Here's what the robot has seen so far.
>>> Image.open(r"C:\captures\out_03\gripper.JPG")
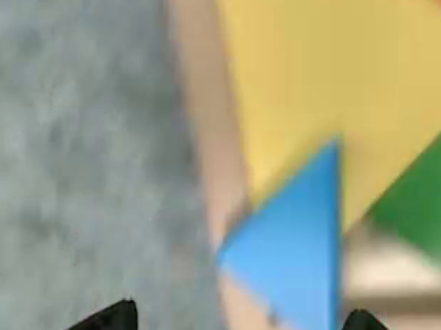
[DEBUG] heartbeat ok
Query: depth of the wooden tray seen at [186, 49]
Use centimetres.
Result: 13.5 centimeters
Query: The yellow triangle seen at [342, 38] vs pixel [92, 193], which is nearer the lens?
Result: The yellow triangle seen at [342, 38]
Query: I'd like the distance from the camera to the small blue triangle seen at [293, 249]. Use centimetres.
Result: 13.5 centimeters
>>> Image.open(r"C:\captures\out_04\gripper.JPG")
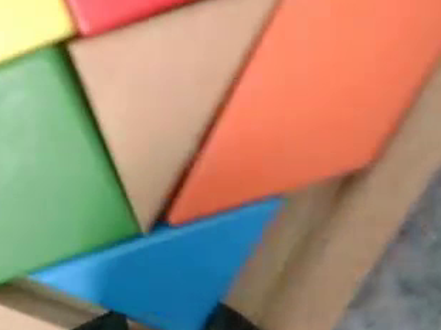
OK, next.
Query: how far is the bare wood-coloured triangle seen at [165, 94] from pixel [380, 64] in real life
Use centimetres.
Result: 3.5 centimeters
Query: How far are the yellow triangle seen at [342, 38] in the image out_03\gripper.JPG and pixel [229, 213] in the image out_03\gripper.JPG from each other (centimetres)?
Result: 4.4 centimeters
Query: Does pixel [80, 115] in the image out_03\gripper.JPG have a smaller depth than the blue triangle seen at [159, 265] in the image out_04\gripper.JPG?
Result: No
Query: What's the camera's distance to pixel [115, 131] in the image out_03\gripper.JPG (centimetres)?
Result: 15.1 centimeters
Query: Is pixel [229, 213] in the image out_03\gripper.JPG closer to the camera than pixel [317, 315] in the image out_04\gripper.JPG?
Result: No
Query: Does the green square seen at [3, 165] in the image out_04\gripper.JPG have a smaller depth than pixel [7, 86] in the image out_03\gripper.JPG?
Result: Yes
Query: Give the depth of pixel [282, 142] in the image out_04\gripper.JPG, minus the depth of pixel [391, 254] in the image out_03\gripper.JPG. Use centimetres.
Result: -3.2 centimeters
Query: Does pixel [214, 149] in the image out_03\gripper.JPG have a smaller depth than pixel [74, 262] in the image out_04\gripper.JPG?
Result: No
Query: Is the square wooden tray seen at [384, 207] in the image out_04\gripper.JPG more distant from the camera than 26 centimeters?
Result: No
